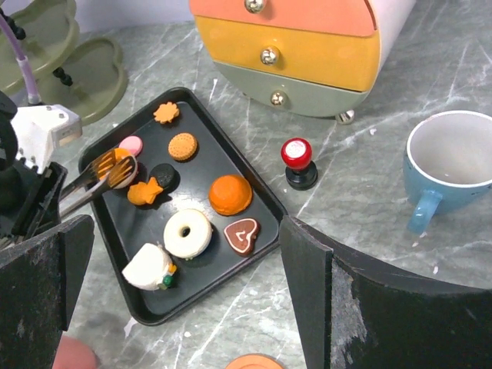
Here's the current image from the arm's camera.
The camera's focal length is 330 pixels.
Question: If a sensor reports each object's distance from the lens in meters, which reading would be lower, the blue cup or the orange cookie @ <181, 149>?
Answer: the blue cup

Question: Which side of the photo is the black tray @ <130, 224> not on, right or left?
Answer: right

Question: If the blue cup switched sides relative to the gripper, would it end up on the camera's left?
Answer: yes

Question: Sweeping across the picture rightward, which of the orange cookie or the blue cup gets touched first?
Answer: the orange cookie

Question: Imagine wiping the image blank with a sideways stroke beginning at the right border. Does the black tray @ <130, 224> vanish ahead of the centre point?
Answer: no

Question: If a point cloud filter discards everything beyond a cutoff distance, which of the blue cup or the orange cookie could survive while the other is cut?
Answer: the blue cup

